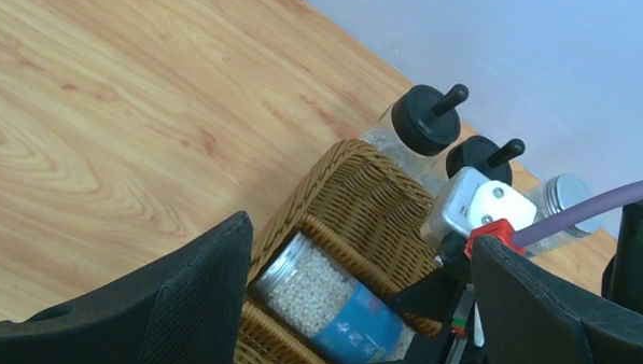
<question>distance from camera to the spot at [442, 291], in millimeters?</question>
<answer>316 mm from the camera.</answer>
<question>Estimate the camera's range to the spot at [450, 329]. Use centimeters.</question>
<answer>It's 23.6 cm away.</answer>
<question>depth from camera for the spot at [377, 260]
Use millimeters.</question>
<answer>Estimated at 439 mm.</answer>
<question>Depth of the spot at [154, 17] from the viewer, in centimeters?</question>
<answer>That's 45.1 cm.</answer>
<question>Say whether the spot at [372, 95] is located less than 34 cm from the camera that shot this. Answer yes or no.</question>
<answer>No.</answer>
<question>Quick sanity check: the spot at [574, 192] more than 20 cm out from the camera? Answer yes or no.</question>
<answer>Yes.</answer>
